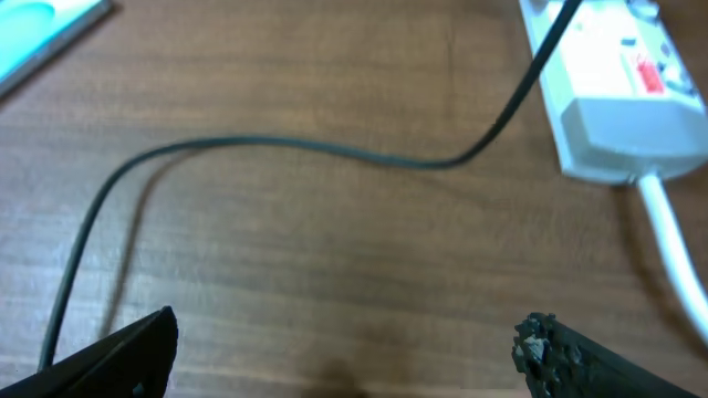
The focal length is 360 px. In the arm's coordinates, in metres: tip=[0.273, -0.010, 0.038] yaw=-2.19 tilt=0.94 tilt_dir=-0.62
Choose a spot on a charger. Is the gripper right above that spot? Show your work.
Charger: at (277, 140)
Where the gripper would land: (350, 351)
Offset right in the picture ≈ -0.039 m
Offset up in the picture ≈ 0.101 m
Picture right, in the arm's axes = (cos(yaw), sin(yaw)) = (cos(-2.19), sin(-2.19)) = (-0.580, -0.814)
Picture up, in the arm's axes = (-sin(yaw), cos(yaw)) = (0.814, -0.580)
Move = offset right · picture right + offset up · picture up = -0.039 · (-0.580, -0.814) + 0.101 · (0.814, -0.580) = (0.105, -0.027) m
Goal = tip + move = (0.273, -0.010) + (0.105, -0.027) = (0.378, -0.037) m
Length of the move = √(0.105² + (-0.027)²) = 0.108 m
Lined up (within 0.02 m)? 0.108 ≥ 0.02, so no
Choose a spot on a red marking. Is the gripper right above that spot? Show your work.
Red marking: at (648, 75)
Where the gripper would land: (350, 351)
Offset right in the picture ≈ 0.142 m
Offset up in the picture ≈ 0.120 m
Picture right, in the arm's axes = (cos(yaw), sin(yaw)) = (cos(-2.19), sin(-2.19)) = (-0.580, -0.814)
Picture up, in the arm's axes = (-sin(yaw), cos(yaw)) = (0.814, -0.580)
Move = offset right · picture right + offset up · picture up = 0.142 · (-0.580, -0.814) + 0.120 · (0.814, -0.580) = (0.015, -0.185) m
Goal = tip + move = (0.273, -0.010) + (0.015, -0.185) = (0.288, -0.195) m
Length of the move = √(0.015² + (-0.185)²) = 0.186 m
Lined up (within 0.02 m)? 0.186 ≥ 0.02, so no
